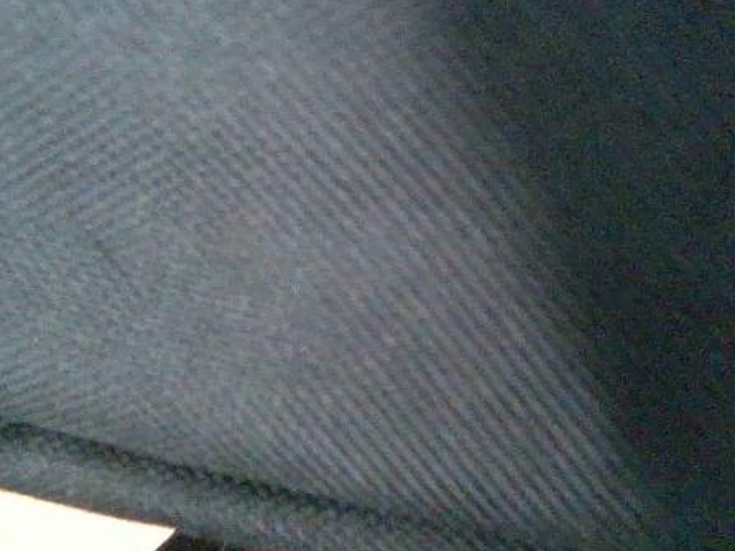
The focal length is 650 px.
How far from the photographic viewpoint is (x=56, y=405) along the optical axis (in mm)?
44

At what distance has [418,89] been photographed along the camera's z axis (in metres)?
0.044

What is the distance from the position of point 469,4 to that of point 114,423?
0.037 m

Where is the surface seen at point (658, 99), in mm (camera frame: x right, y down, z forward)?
(20, -12, 44)

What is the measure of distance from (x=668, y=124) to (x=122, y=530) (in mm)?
125

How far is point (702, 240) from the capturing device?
0.044m

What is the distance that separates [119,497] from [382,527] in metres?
0.019

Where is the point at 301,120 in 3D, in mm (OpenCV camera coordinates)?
(-5, -11, 45)

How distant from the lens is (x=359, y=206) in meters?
0.045

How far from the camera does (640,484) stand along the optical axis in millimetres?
42

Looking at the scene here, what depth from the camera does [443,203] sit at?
4.5cm

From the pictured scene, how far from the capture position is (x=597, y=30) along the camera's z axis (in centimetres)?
4.3

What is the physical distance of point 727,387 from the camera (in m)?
0.042

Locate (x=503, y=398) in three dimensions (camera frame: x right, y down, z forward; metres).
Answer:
(0.010, 0.009, 0.046)

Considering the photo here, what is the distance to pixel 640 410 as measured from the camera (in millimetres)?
45
